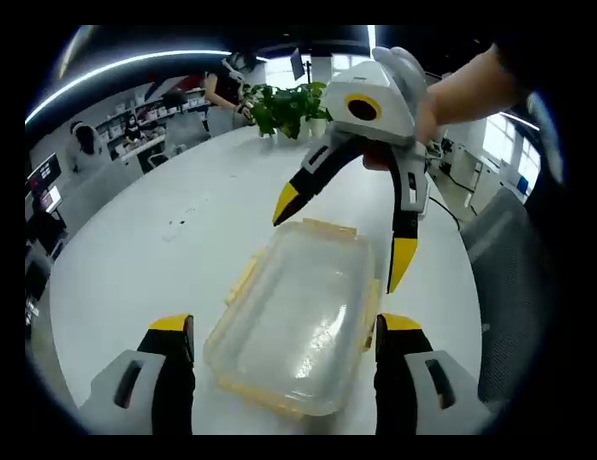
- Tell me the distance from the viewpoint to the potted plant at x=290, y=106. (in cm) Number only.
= 52.9
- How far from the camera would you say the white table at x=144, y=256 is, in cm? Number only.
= 26.0
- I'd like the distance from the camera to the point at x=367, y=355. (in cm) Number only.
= 15.0
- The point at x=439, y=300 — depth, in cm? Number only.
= 18.5
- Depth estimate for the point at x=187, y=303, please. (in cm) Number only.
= 20.0
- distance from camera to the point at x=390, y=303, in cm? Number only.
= 19.5
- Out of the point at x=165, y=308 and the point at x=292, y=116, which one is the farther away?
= point at x=292, y=116
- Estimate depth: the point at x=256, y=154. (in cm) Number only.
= 62.2
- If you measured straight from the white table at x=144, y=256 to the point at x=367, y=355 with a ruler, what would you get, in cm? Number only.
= 39.5
